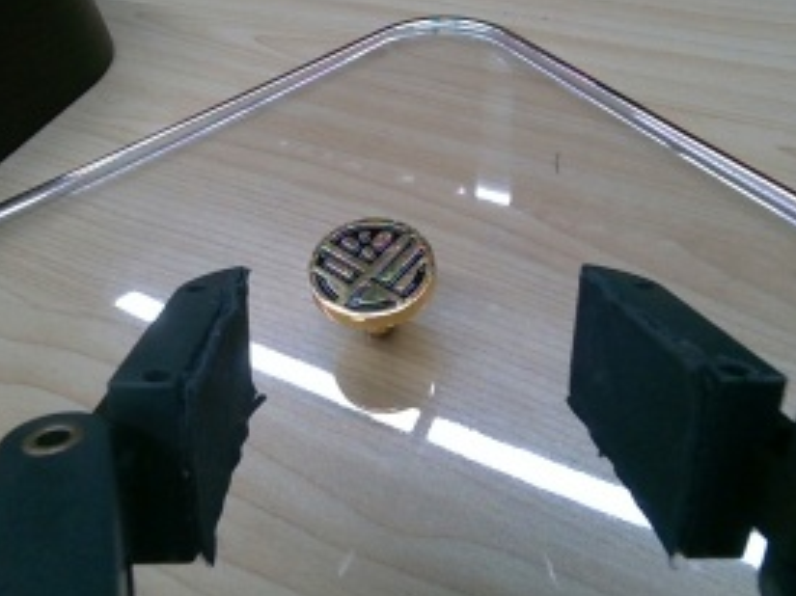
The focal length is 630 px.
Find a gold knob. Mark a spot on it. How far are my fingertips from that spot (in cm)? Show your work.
Where the fingertips would meet: at (407, 302), depth ≈ 11.2 cm
Gold knob: at (371, 267), depth ≈ 16.1 cm
Forward = object depth − fingertip depth = 16.1 − 11.2 = 4.9 cm
Right of the fingertips ≈ -0.5 cm
Down from the fingertips ≈ -0.6 cm
Straight-line distance = √(forward² + right² + down²) = √(4.9² + (-0.5)² + (-0.6)²) = 5.0 cm
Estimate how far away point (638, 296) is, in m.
0.088
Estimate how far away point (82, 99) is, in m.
0.278
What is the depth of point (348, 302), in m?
0.155
